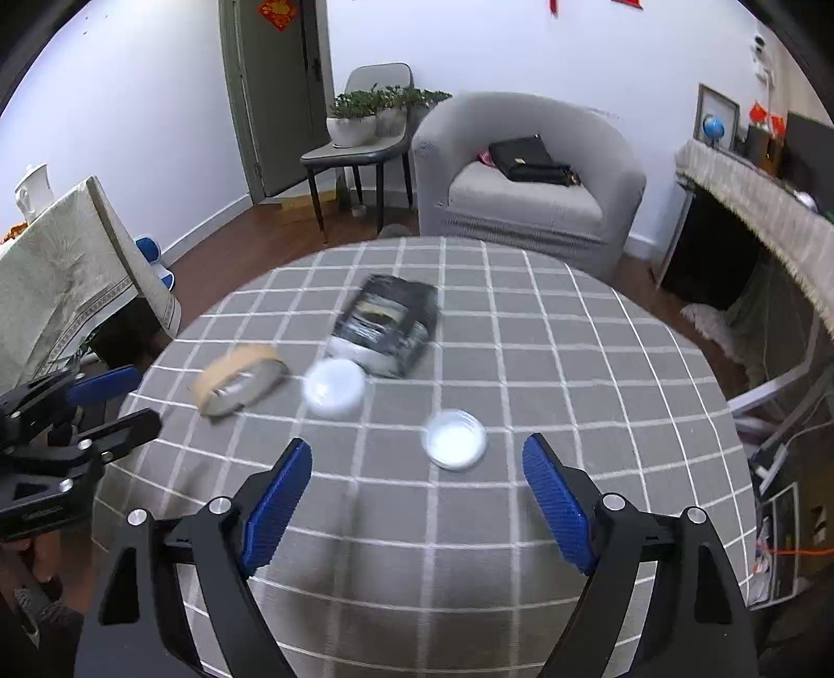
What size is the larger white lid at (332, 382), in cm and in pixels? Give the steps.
Physical size ≈ 3.8 cm
Opposite edges: (330, 419), (335, 358)
Size in pixels = √((335 − 330)² + (419 − 358)²) = 61 px
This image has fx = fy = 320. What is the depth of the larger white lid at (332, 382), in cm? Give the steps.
Distance = focal length × physical size ÷ size in pixels = 320 × 3.8 ÷ 61 = 19.9 cm
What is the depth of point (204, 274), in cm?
135.5
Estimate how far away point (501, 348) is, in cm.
21.3
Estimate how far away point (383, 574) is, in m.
0.121
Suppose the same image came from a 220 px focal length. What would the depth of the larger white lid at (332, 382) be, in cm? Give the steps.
Distance = focal length × physical size ÷ size in pixels = 220 × 3.8 ÷ 61 = 13.7 cm
